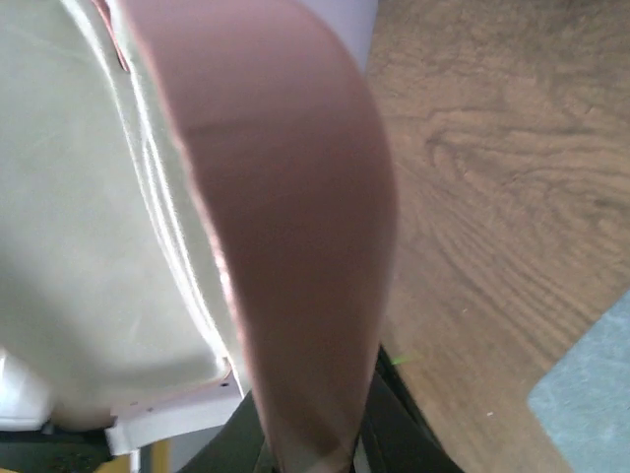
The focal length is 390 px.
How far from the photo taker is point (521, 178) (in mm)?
310

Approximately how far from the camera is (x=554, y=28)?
0.280 m

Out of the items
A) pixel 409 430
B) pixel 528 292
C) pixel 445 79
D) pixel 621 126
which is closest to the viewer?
pixel 409 430

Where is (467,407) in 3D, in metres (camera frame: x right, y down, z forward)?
(0.151, 0.168, 0.374)

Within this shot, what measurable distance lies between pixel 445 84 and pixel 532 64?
10.9 cm

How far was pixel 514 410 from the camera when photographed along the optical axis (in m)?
0.319

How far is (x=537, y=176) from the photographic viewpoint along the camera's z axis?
295mm

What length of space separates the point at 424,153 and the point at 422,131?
25 millimetres

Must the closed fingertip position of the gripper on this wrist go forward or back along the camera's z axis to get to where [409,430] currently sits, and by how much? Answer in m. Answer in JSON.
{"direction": "back", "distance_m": 0.036}

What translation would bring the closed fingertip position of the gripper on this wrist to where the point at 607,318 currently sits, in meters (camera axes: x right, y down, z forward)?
(0.164, 0.012, 0.119)

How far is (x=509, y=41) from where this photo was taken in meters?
0.319

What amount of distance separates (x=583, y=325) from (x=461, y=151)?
0.190 m

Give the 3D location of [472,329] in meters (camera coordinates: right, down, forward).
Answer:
(0.152, 0.089, 0.366)

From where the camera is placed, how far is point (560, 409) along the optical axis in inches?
9.52

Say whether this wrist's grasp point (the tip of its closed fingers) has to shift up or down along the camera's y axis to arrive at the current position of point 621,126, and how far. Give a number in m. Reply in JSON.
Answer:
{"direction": "up", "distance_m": 0.103}

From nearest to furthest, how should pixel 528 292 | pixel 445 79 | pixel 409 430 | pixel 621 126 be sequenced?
1. pixel 409 430
2. pixel 621 126
3. pixel 528 292
4. pixel 445 79

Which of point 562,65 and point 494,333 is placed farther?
point 494,333

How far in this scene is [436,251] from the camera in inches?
16.39

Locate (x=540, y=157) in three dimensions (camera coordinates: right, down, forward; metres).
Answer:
(0.175, -0.061, 0.292)

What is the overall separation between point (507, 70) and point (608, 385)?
24.9cm

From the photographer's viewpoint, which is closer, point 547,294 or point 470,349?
point 547,294

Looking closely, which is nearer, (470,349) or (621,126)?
(621,126)

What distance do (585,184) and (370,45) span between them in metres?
0.399

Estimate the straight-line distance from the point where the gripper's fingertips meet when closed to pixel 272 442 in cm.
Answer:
4.0

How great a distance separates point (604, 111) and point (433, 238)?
0.202 meters

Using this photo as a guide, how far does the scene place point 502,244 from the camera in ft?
1.081

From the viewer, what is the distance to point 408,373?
47.3 cm
